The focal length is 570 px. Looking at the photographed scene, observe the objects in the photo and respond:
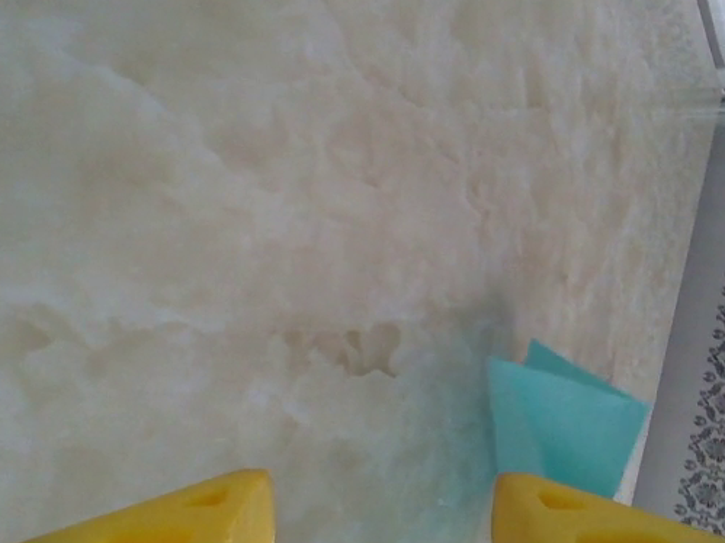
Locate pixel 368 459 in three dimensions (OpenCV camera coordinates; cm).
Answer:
(0.3, 9.2, 27.6)

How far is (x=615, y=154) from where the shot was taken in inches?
18.68

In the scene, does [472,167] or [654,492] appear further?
[654,492]

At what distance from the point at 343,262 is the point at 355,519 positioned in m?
0.13

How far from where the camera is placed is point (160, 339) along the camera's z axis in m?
0.18

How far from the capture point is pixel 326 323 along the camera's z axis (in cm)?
24.1

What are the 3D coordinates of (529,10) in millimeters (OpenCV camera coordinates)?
(97, -151, 332)

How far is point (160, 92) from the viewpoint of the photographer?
174 mm

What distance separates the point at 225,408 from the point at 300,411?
1.51 inches

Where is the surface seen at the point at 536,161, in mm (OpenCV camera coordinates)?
(112, -70, 366)

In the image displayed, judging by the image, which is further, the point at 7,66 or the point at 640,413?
the point at 640,413

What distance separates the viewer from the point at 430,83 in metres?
0.27

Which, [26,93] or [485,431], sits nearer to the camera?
[26,93]

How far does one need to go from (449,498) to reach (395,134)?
22.0cm

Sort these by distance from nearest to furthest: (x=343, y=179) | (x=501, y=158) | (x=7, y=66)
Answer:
(x=7, y=66) < (x=343, y=179) < (x=501, y=158)

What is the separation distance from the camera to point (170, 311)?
18.6cm

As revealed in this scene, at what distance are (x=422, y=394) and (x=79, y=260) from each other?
192 millimetres

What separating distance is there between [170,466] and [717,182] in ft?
2.80

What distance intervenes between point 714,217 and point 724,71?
195mm

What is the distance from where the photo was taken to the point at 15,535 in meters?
0.16

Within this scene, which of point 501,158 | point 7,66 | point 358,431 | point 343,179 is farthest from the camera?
point 501,158

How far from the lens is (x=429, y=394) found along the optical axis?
12.13 inches

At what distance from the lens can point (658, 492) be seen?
73.6 cm
